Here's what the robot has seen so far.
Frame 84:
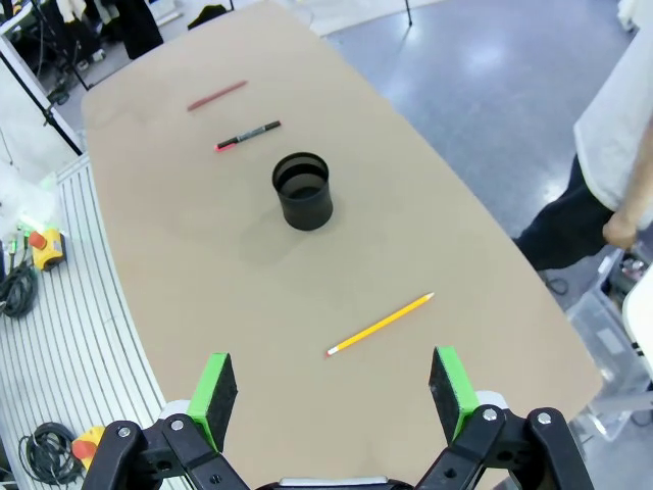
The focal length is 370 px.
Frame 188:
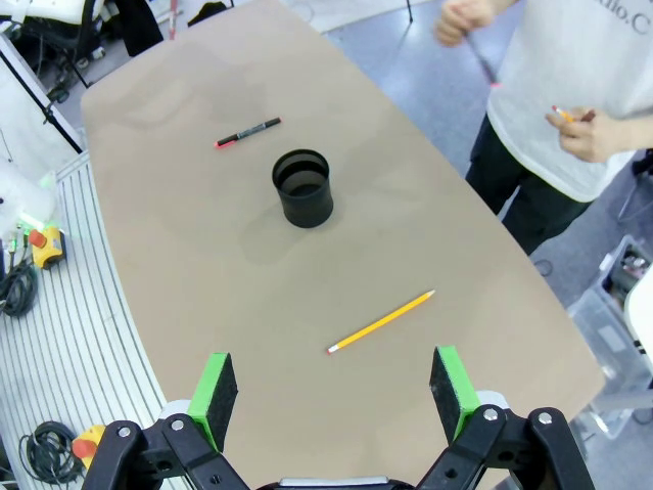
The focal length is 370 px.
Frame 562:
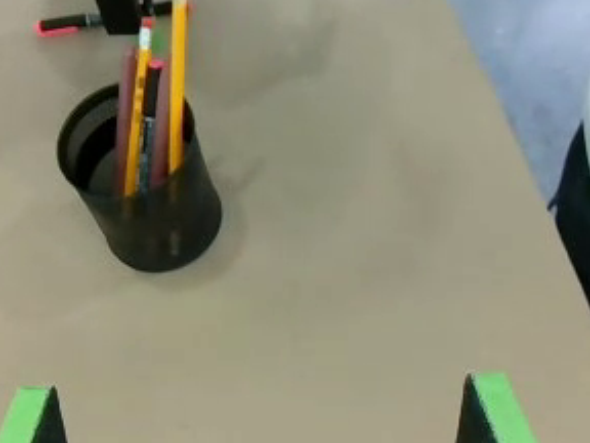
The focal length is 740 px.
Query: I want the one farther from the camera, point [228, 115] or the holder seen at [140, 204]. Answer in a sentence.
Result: Point [228, 115] lies farther out.
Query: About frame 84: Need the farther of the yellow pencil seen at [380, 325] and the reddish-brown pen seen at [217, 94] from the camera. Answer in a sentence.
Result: The reddish-brown pen is more distant.
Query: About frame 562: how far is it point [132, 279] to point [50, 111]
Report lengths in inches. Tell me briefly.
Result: Roughly 6.5 inches in a straight line.
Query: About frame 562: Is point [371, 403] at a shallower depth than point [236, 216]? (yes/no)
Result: Yes
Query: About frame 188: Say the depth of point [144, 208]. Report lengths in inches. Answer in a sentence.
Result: The camera is 24.9 inches from point [144, 208].
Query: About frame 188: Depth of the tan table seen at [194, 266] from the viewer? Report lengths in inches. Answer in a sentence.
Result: The tan table seen at [194, 266] sits about 22.9 inches away.
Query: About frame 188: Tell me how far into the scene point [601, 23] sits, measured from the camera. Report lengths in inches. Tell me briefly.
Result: Maybe 13.9 inches.
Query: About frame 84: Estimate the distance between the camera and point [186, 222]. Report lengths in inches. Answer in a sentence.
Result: It's roughly 24.3 inches from the lens.
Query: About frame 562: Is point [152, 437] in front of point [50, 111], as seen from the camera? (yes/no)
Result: Yes
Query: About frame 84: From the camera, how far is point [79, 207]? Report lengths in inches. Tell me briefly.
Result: 32.1 inches, roughly.
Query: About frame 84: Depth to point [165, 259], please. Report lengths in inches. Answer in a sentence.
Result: I'd say 23.3 inches.
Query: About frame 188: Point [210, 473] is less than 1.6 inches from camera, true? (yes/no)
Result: No
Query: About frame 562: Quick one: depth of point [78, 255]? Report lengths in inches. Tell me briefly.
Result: Approximately 19.4 inches.
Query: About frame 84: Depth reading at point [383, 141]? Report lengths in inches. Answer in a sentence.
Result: That's 25.6 inches.
